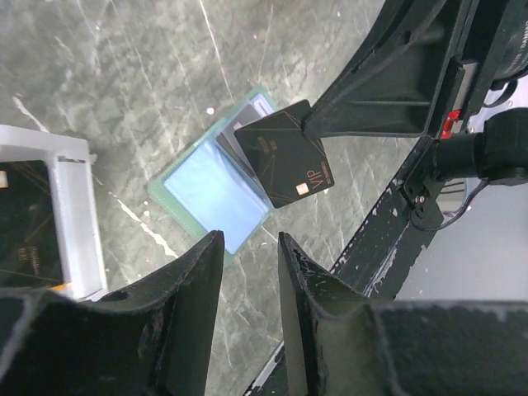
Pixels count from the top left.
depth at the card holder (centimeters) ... 29.7
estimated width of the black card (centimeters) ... 5.2
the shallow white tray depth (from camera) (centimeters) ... 21.0
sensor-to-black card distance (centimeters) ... 23.6
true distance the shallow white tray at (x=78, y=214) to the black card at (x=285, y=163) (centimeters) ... 14.4
